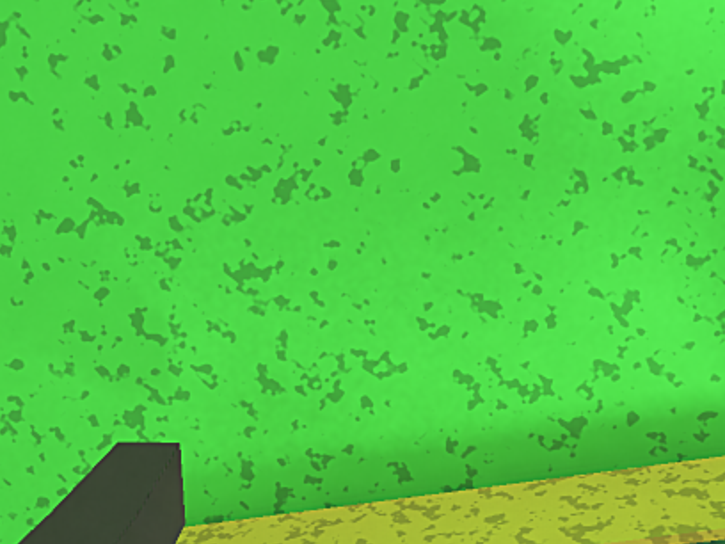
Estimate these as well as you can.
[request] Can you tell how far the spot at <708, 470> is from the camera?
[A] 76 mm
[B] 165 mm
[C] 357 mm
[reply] B
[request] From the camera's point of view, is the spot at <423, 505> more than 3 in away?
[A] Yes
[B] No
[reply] A
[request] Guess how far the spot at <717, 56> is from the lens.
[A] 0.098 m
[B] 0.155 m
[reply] B
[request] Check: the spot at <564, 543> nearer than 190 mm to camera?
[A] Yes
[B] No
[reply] A
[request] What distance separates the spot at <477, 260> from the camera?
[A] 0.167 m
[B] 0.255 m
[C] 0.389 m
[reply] A
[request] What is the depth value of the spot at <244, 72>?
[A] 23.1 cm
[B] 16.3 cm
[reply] B
